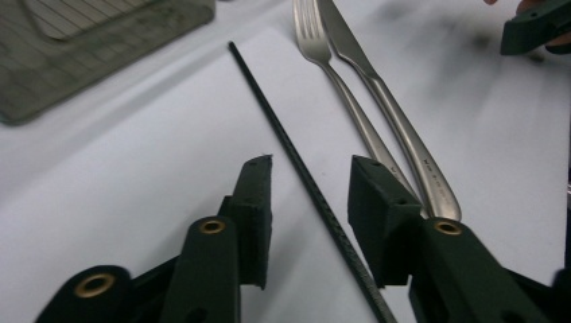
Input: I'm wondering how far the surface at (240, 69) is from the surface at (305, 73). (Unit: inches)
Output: 1.8 in
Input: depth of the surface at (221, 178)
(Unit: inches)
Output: 5.9 in
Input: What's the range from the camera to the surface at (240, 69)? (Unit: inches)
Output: 7.7 in
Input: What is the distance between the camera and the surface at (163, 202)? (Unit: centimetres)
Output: 13.9 cm
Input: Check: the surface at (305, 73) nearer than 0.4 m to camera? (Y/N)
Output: Y
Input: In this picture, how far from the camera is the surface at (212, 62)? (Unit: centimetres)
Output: 19.5 cm
